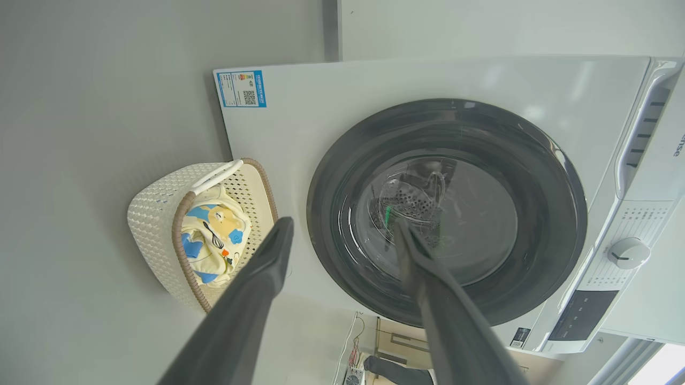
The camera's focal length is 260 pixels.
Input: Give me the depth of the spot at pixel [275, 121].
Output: 50 cm
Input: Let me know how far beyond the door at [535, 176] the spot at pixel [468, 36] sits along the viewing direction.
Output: 36 cm
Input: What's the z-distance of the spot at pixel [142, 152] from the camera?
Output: 41 cm
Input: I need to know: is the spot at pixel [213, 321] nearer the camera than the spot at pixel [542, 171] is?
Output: Yes
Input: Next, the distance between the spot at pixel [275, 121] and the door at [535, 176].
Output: 45 cm
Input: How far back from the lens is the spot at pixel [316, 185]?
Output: 50 cm
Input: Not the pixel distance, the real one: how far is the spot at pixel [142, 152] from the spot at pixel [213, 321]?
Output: 45 cm
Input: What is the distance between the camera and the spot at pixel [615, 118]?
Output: 34 cm
